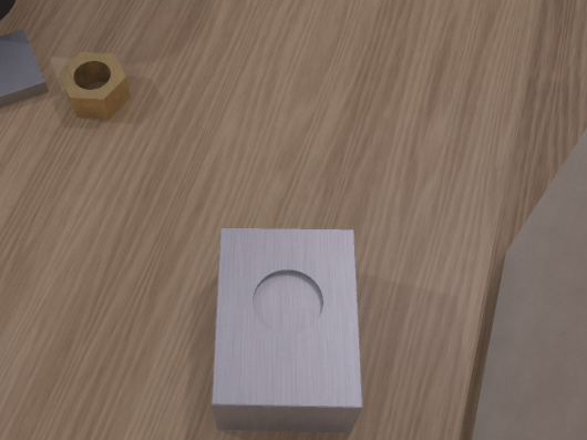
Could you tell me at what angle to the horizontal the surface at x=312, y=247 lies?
0 degrees
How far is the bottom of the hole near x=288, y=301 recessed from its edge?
0.3 cm
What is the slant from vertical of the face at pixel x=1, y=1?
10 degrees
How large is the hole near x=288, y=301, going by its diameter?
3.5 cm
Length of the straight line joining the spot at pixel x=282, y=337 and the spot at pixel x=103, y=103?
20.8 cm
